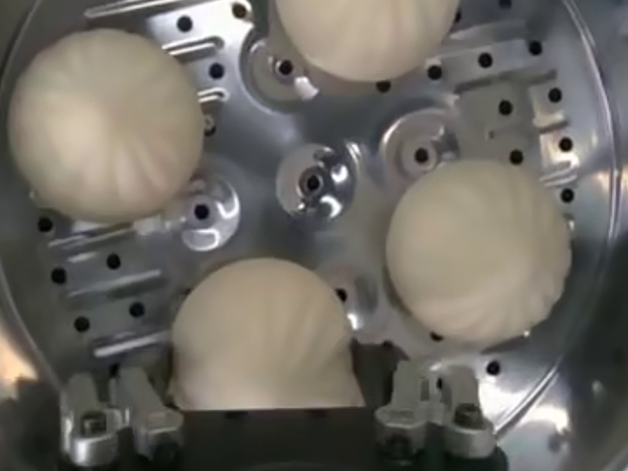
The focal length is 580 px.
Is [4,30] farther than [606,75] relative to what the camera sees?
No

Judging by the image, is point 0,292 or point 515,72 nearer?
point 0,292

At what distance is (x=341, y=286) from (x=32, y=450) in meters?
0.140

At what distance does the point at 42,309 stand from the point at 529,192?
203mm

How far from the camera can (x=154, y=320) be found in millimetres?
246

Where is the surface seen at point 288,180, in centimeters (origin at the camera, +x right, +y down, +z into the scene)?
(-1.2, -2.4, 25.4)

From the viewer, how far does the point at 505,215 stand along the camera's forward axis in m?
0.227

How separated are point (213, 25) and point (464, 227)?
0.137 metres

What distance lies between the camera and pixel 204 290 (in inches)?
9.61

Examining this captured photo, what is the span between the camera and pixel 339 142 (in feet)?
0.835

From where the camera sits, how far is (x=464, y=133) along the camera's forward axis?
25.9 centimetres

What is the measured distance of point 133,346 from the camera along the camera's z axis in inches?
9.64

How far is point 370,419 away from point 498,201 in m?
0.107

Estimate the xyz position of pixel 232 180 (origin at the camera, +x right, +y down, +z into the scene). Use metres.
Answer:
(-0.036, -0.024, 0.252)

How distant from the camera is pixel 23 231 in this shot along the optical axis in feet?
0.760

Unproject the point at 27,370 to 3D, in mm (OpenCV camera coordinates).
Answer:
(-119, 56, 228)

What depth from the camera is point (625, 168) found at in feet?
0.862

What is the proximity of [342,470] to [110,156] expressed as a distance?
0.436 ft

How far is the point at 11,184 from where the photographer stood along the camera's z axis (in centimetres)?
22.8

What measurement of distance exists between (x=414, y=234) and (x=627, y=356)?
3.80 inches
